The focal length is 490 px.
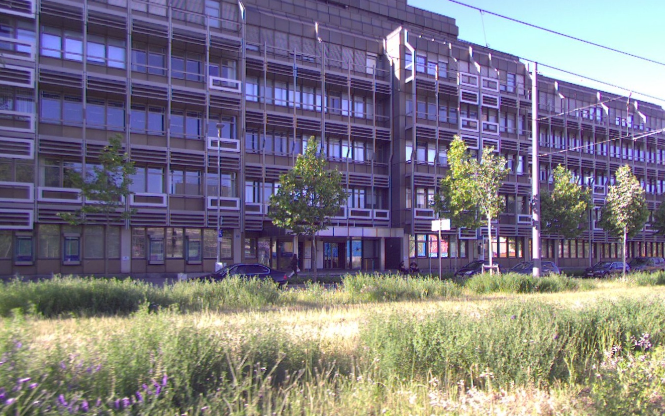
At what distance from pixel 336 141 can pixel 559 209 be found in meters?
19.5

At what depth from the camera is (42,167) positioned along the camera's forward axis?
3108 centimetres

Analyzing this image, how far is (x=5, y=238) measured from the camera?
3007 cm

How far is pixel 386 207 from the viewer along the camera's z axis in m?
44.0

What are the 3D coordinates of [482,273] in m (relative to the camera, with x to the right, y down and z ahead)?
(5.66, 2.39, 18.22)

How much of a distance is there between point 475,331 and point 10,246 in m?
32.4

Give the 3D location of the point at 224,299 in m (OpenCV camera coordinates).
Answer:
(-2.85, 2.32, 12.93)

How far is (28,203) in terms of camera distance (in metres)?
29.5

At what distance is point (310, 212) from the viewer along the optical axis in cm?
3002

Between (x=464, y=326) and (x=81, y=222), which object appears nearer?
(x=464, y=326)

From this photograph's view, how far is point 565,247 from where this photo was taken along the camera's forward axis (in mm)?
56394

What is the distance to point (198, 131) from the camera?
35714 mm

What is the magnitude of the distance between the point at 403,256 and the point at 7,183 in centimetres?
2925

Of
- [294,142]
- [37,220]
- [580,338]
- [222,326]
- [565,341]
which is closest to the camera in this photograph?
[565,341]

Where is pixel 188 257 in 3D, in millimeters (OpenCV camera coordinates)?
(-9948, 3275, 34038)

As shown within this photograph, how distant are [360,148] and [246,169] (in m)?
11.0

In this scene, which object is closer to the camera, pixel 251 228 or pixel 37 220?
pixel 37 220

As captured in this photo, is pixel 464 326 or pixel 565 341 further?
pixel 565 341

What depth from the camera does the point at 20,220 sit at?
99.4 feet

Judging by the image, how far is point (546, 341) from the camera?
597 cm

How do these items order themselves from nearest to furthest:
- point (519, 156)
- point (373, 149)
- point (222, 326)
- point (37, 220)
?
point (222, 326) → point (37, 220) → point (373, 149) → point (519, 156)

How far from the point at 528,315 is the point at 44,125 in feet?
108

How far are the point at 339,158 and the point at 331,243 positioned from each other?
7156 millimetres
